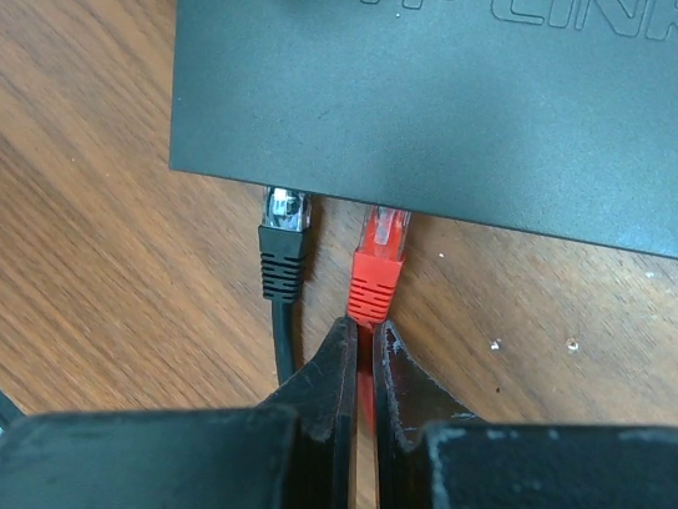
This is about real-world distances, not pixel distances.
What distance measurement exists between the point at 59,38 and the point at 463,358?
0.159 m

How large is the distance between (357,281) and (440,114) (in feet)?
0.164

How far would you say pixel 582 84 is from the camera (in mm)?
102

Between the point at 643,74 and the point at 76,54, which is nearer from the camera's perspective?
the point at 643,74

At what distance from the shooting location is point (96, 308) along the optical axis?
0.176 meters

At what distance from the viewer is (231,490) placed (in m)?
0.031

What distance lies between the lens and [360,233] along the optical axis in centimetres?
14.7

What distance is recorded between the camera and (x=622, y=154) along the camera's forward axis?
10.3cm

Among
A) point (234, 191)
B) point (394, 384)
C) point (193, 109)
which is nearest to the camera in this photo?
point (394, 384)

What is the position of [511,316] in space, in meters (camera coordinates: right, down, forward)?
(0.051, 0.018, 0.141)

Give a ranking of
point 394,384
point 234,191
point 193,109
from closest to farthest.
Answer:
point 394,384
point 193,109
point 234,191

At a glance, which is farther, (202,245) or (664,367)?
(202,245)

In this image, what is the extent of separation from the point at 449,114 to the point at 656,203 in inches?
1.95

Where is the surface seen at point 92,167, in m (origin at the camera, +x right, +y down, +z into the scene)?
(-0.080, -0.028, 0.164)

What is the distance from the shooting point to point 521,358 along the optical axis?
0.143 m

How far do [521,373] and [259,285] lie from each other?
0.086m

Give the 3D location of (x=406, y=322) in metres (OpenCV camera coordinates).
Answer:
(0.021, 0.021, 0.149)

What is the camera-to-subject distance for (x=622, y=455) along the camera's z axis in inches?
1.23

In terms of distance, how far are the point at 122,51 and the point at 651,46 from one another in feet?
0.466

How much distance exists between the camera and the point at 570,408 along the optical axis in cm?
14.2

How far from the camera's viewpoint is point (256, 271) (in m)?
0.158

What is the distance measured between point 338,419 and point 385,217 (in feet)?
0.215

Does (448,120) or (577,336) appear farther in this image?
(577,336)
